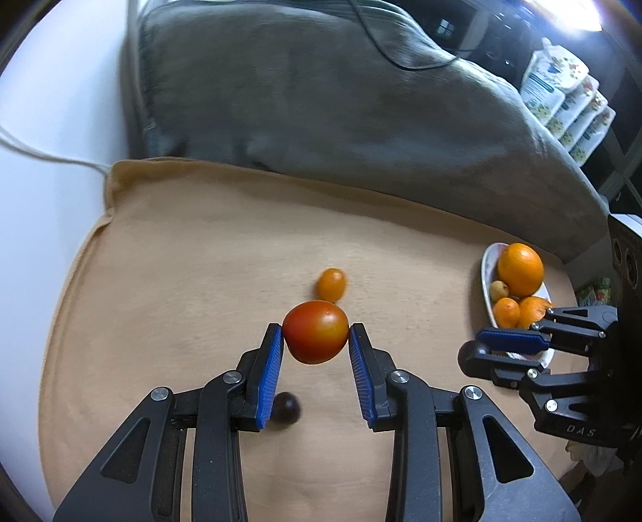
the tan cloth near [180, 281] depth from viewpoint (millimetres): 185
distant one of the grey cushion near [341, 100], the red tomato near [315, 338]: grey cushion
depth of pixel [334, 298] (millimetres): 199
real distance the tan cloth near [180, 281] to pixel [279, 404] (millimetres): 126
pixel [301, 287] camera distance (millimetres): 206
